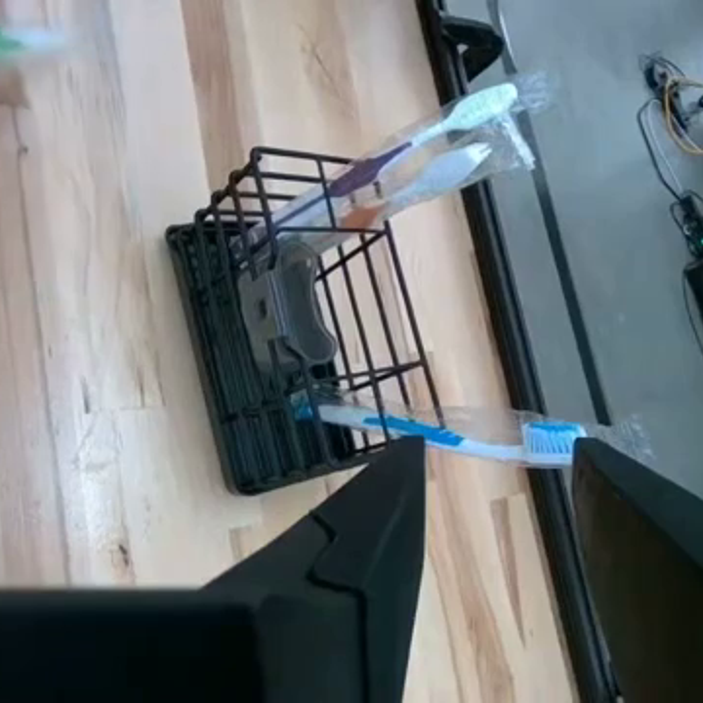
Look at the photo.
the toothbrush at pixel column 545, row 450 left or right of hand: right
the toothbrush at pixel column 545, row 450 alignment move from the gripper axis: 0.033 metres to the right and 0.073 metres down
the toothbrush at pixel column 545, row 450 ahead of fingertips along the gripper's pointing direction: 0.137 metres
